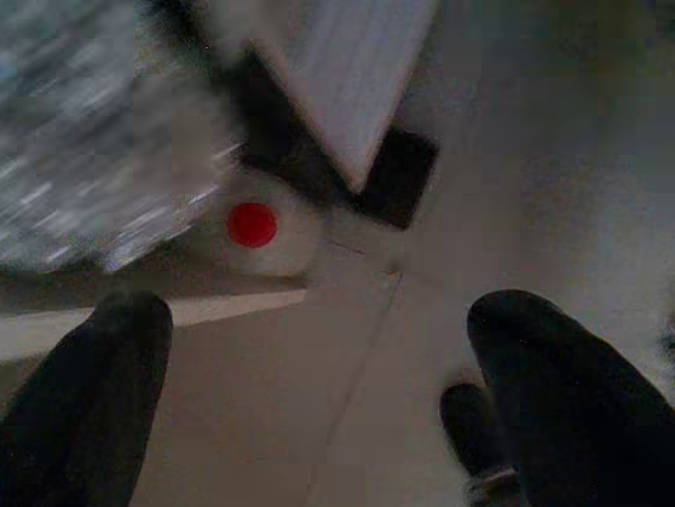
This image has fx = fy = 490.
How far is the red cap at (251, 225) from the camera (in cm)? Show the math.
Actual size ≈ 5.1 cm
Opposite edges: (228, 225), (277, 225)
Size in the image = 277 - 228 = 49 px
Depth = focal length · actual size / size in the image = 490 · 5.1 / 49 = 51.0 cm
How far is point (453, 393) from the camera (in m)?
0.631
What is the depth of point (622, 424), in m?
0.063
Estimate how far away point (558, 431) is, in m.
0.073
